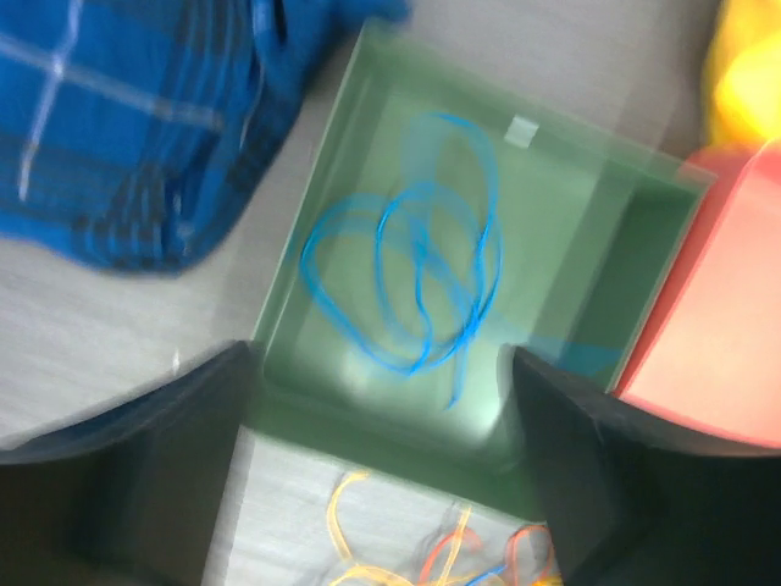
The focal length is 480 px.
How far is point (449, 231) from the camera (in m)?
0.287
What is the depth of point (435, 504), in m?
0.309
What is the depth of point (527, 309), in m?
0.297
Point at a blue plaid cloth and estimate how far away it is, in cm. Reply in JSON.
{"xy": [150, 110], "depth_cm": 24.6}
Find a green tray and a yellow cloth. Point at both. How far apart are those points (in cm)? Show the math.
Green tray: at (594, 208), depth ≈ 29.2 cm
Yellow cloth: at (745, 60), depth ≈ 24.2 cm
Difference in the image plane ≈ 8.6 cm
Depth difference = 29.2 - 24.2 = 5.0 cm
Straight-line distance = √(difference in the image plane² + depth difference²) = √(8.6² + 5.0²) = 9.9 cm
